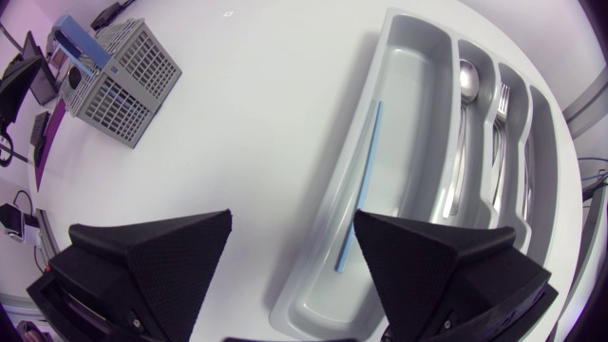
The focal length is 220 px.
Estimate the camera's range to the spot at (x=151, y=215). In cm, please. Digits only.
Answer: 21.7
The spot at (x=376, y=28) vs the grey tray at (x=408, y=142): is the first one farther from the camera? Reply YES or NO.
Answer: YES
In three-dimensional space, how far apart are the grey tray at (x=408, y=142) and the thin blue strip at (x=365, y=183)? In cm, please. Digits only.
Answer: 6.5
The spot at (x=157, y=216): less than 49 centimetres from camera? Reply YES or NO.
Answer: YES
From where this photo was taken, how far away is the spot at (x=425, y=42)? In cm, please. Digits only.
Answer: 20.6
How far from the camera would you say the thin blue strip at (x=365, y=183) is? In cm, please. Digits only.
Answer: 19.3
